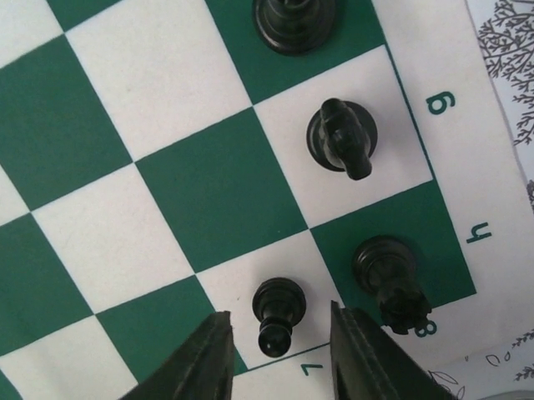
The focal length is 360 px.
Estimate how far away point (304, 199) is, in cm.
10.0
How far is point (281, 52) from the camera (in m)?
0.088
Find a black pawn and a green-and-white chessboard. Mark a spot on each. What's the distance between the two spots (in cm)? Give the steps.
Black pawn: pixel (279, 297), depth ~ 10.1 cm
Green-and-white chessboard: pixel (131, 193), depth ~ 10.2 cm
Difference in the image plane ~ 5.2 cm
Depth difference = 10.2 - 10.1 = 0.1 cm
Straight-line distance = sqrt(difference in the image plane**2 + depth difference**2) = sqrt(5.2**2 + 0.1**2) = 5.2 cm
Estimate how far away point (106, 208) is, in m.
0.104
